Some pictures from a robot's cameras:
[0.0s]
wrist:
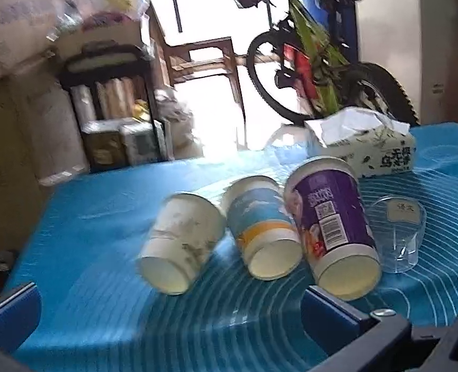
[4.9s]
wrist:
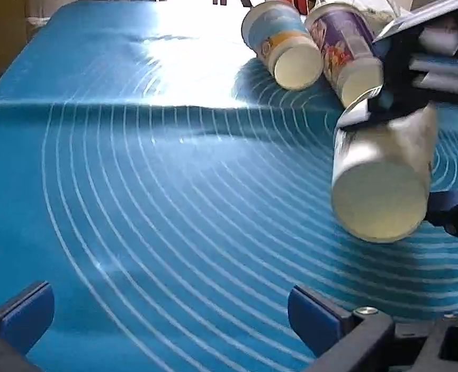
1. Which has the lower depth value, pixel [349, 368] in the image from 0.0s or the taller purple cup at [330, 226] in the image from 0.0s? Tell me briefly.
Looks like pixel [349, 368] in the image from 0.0s.
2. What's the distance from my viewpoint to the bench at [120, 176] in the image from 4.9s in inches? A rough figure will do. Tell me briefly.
Approximately 9 in.
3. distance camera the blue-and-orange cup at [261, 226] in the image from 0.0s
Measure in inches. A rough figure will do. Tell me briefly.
Approximately 13 in.
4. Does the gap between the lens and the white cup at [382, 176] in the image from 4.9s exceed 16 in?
no
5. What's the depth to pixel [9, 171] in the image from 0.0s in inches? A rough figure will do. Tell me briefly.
About 30 in from the camera.
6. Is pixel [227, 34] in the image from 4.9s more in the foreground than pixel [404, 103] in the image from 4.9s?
no
